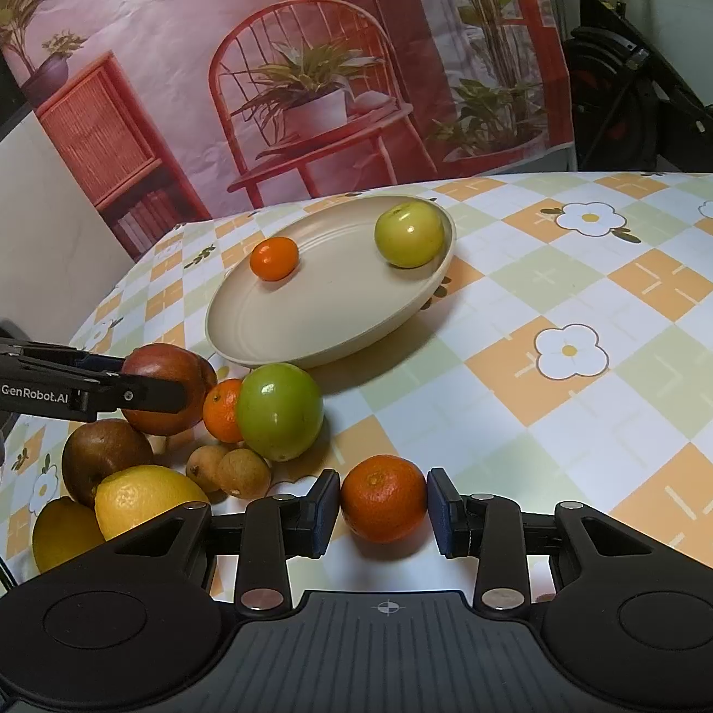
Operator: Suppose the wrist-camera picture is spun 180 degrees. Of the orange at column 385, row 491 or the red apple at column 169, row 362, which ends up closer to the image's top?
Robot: the orange
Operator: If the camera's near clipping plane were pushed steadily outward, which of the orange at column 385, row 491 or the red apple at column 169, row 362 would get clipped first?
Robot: the orange
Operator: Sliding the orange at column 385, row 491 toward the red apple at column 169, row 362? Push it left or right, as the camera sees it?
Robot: left
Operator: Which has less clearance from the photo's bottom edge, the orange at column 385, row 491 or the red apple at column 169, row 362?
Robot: the orange
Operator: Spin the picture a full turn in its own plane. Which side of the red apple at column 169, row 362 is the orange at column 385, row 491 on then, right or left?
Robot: right
